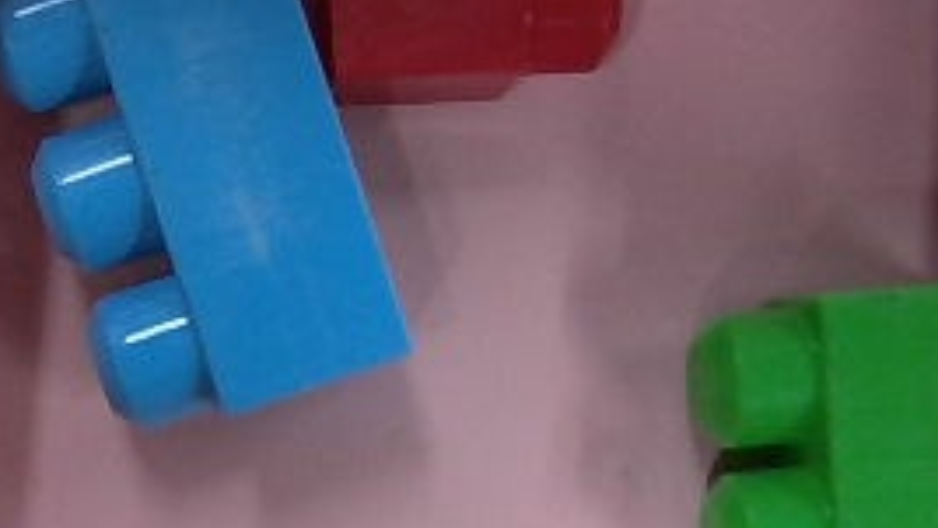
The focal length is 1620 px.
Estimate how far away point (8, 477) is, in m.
0.301
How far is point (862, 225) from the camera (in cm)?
31.4
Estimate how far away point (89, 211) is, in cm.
27.1
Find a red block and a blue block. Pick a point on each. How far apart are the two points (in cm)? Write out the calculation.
Red block: at (446, 1), depth ≈ 28.0 cm
Blue block: at (222, 173), depth ≈ 26.7 cm
Difference in the image plane ≈ 4.9 cm
Depth difference = 28.0 - 26.7 = 1.3 cm
Total distance = √(difference in the image plane² + depth difference²) = √(4.9² + 1.3²) = 5.1 cm
